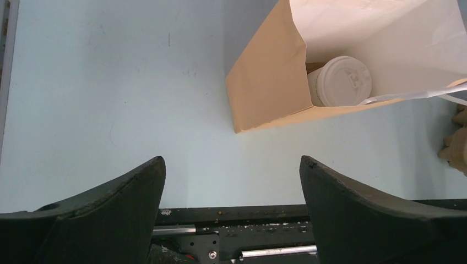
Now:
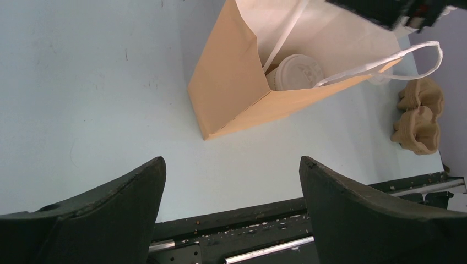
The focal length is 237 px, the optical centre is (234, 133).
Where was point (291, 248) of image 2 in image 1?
[309, 252]
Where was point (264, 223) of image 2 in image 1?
[285, 223]
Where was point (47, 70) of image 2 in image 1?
[96, 51]
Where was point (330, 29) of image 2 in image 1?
[388, 33]
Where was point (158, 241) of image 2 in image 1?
[181, 225]
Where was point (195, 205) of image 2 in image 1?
[219, 196]
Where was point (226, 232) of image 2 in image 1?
[245, 227]
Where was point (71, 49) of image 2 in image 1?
[119, 31]
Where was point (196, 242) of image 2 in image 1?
[216, 232]
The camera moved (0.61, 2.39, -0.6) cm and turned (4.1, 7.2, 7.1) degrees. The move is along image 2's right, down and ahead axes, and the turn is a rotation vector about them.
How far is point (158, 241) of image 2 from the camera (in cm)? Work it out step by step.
In image 1: (181, 225)
Lens distortion: small
Corrected for the turn = (181, 225) rotated by (-4.1, -7.2, -7.1) degrees = (160, 257)
Parallax in y = 257 − 241 = 16 px
Pixels from centre = 257 − 133 = 124 px
Depth = (focal length × move down − pixels from centre × move ahead) ÷ parallax = (237 × 2.39 − 124 × (-0.6)) ÷ 16 = (566.43 − (-74.4)) ÷ 16 = 640.83 ÷ 16 = 40.1 cm
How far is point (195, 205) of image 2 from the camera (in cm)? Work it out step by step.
In image 1: (219, 196)
Lens distortion: small
Corrected for the turn = (219, 196) rotated by (-4.1, -7.2, -7.1) degrees = (197, 219)
Parallax in y = 219 − 205 = 14 px
Pixels from centre = 219 − 133 = 86 px
Depth = (focal length × move down − pixels from centre × move ahead) ÷ parallax = (237 × 2.39 − 86 × (-0.6)) ÷ 14 = (566.43 − (-51.6)) ÷ 14 = 618.03 ÷ 14 = 44.1 cm
